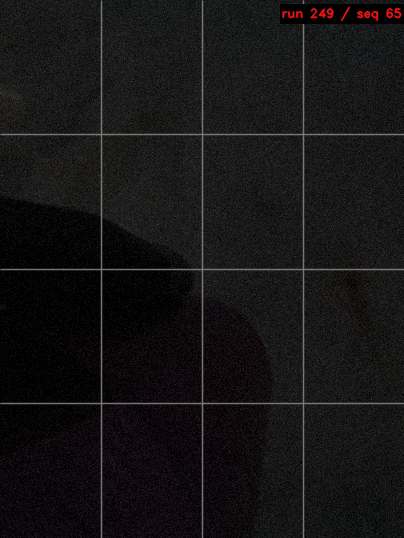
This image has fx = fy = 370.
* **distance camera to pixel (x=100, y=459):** 12.0 centimetres
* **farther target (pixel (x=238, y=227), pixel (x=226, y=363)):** pixel (x=238, y=227)
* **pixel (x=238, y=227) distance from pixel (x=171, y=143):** 23.4 centimetres
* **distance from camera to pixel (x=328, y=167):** 76.8 centimetres
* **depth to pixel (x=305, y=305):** 68.0 centimetres
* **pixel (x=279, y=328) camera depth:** 67.2 centimetres
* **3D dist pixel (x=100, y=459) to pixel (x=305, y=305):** 60.5 centimetres
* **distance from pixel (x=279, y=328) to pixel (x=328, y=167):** 36.2 centimetres
